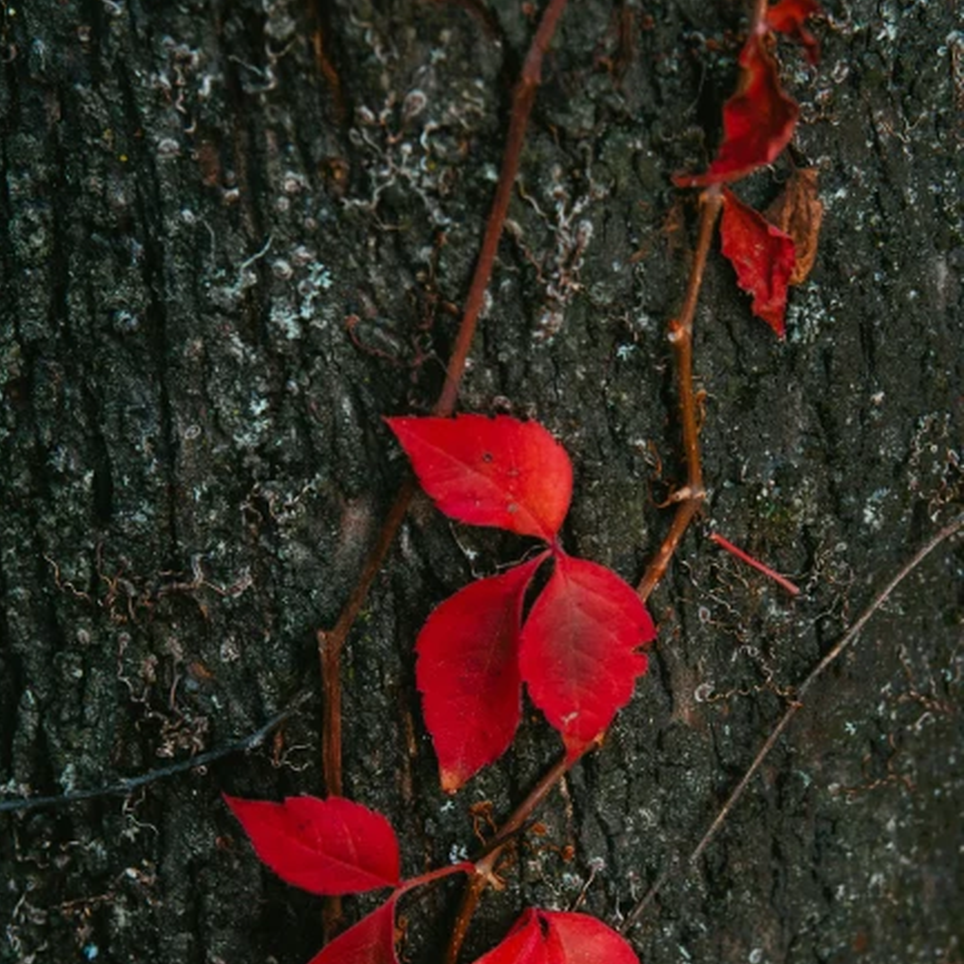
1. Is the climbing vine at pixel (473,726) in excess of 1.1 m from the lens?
No
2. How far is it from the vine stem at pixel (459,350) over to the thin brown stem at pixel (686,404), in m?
~0.069 m
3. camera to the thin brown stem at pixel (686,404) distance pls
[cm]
~50.7 cm
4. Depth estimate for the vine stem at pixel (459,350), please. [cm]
~48.5 cm
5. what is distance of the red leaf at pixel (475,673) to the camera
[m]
~0.491 m
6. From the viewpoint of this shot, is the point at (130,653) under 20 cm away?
No
